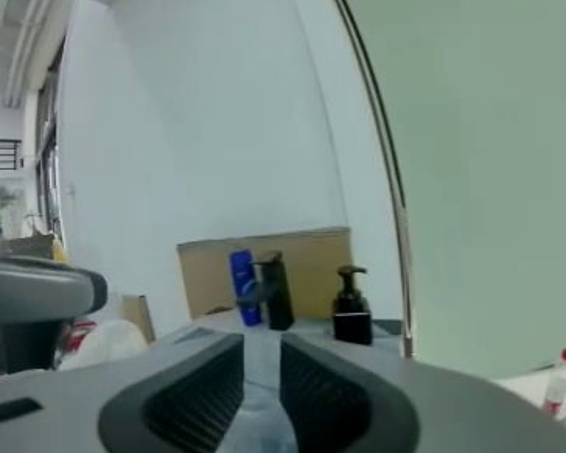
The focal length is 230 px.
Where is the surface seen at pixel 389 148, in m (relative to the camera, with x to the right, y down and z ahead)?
(0.281, -0.201, 0.575)

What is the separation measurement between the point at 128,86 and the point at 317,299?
1237 mm

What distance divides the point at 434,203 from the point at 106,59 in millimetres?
1782

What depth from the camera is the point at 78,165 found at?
1.269 metres

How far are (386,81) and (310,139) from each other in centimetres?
29.7

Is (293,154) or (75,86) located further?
(75,86)

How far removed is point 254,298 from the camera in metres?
0.417

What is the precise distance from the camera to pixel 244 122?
62.0 centimetres

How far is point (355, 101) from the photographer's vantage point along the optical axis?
46.5 centimetres

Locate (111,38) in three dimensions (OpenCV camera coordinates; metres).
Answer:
(-1.031, -1.162, 0.966)

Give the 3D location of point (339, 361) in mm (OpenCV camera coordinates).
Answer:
(22, 50, 80)

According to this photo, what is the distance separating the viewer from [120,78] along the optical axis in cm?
92.0

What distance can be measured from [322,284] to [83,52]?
7.753ft

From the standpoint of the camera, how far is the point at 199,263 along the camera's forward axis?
73.2 centimetres

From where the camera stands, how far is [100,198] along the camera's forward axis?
1.107 meters

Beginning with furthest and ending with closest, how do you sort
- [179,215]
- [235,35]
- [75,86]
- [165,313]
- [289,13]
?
[75,86] → [165,313] → [179,215] → [235,35] → [289,13]

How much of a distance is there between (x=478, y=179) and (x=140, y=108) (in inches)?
48.85

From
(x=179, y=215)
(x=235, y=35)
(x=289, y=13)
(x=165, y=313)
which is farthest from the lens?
(x=165, y=313)

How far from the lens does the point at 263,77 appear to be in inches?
22.74

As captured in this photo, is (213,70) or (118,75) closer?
(213,70)

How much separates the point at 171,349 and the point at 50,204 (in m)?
4.655

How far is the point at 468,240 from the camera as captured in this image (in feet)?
1.772
